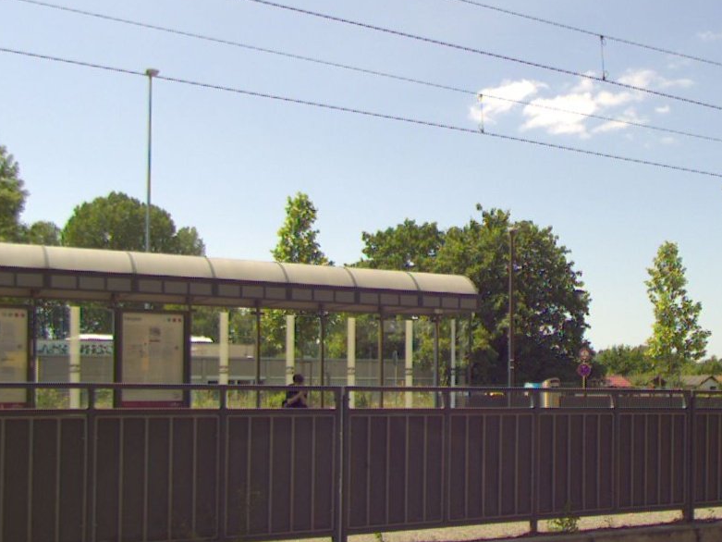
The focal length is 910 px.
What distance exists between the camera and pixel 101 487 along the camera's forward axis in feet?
15.7

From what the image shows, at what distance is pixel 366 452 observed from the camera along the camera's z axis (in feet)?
18.0

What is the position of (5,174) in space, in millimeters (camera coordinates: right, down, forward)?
(-17869, -4565, 48494)

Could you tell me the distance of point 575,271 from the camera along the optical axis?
74.0 metres

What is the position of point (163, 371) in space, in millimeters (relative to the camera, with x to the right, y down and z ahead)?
(-3754, 1872, 17751)

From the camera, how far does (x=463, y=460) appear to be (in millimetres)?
5802

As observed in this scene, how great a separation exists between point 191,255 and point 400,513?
1201 centimetres

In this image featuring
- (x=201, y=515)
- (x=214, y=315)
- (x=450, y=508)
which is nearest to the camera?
(x=201, y=515)

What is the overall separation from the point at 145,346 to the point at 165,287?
1.97 meters

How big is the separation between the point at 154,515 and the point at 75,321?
42.6 feet

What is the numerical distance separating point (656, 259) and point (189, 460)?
43056 mm

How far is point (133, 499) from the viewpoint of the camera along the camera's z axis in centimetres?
481

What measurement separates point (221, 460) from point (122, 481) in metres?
0.54

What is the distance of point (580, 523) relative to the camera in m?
6.44

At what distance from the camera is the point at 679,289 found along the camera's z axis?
45.1 metres

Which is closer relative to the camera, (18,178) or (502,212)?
(18,178)

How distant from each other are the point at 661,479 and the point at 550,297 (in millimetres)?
71189

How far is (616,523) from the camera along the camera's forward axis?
6491 mm

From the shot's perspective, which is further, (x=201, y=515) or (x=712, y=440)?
(x=712, y=440)

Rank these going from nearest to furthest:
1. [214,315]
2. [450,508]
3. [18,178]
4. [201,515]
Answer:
1. [201,515]
2. [450,508]
3. [214,315]
4. [18,178]

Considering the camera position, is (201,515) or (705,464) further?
(705,464)

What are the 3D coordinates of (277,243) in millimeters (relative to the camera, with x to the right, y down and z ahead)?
(-3335, -1017, 37860)

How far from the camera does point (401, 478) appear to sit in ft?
18.2
